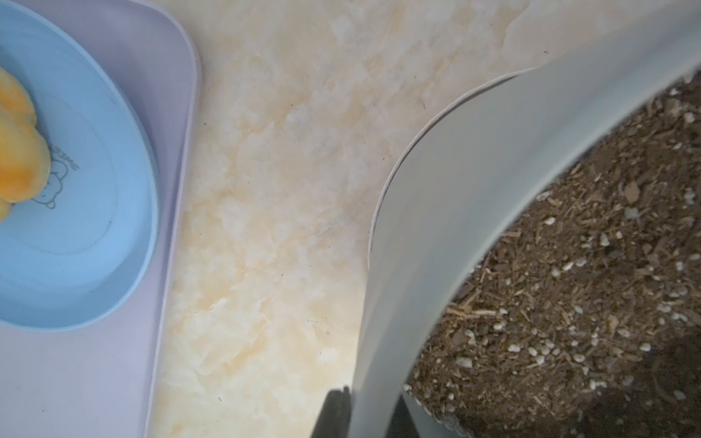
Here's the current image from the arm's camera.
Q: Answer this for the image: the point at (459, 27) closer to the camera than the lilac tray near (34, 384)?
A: Yes.
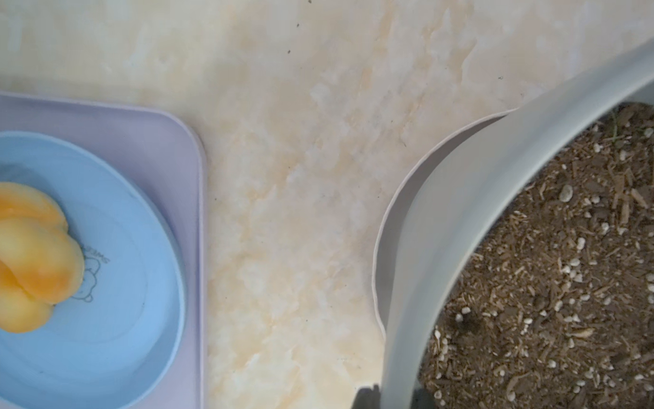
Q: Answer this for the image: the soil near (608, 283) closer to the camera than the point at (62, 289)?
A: Yes.
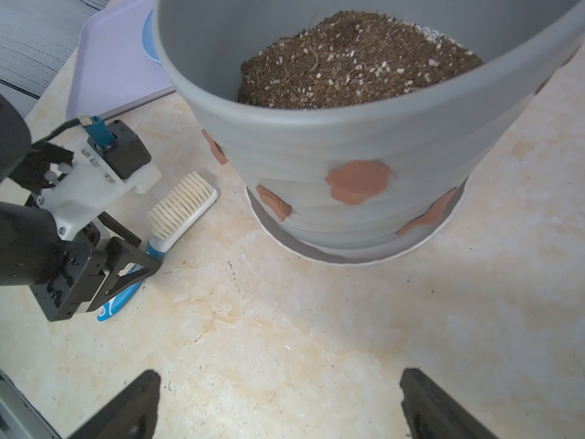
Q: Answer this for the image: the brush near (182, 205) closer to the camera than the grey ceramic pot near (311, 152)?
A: No.
